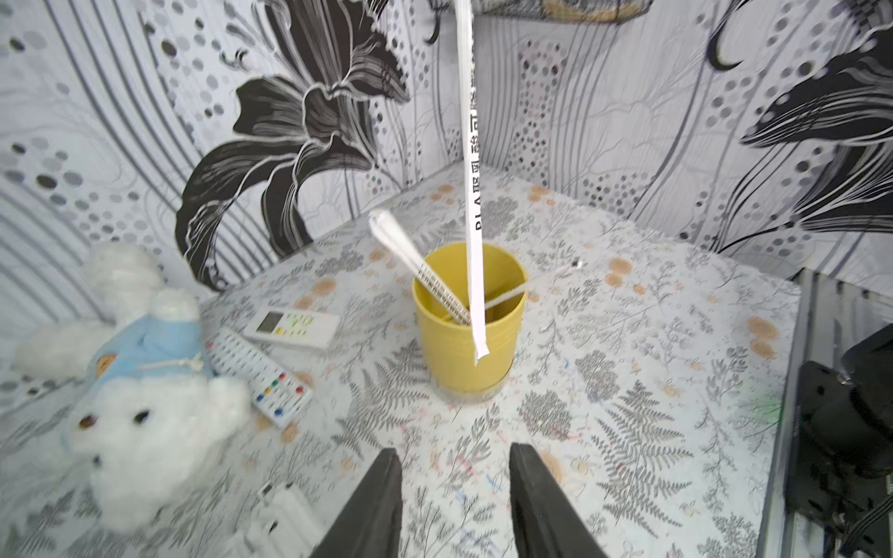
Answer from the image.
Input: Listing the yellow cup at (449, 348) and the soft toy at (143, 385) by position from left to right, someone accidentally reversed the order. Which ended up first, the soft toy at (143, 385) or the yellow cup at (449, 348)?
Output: the yellow cup
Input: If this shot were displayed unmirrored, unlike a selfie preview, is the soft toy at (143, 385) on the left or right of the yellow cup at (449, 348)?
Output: left
